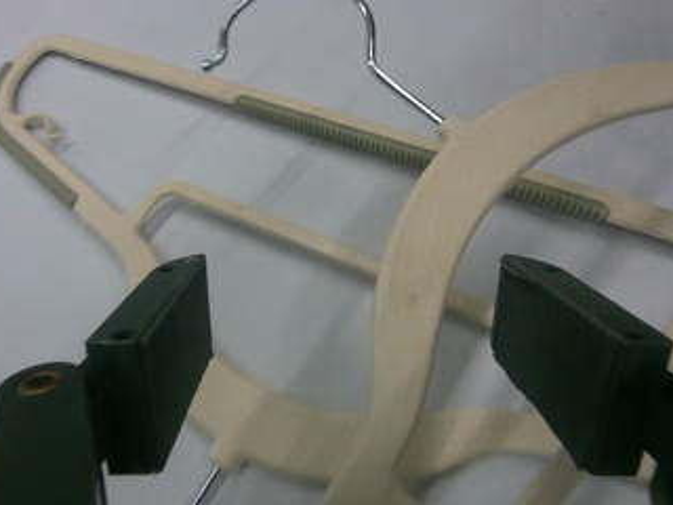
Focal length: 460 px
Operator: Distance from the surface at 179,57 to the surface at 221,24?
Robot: 3.1 centimeters
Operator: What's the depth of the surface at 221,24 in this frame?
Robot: 23.8 centimeters
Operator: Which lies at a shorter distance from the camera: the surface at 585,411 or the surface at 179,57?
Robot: the surface at 585,411
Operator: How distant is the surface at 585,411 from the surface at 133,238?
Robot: 15.5 centimeters
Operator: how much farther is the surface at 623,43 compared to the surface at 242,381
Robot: 7.3 centimeters
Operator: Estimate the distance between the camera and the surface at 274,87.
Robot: 21.2 centimeters
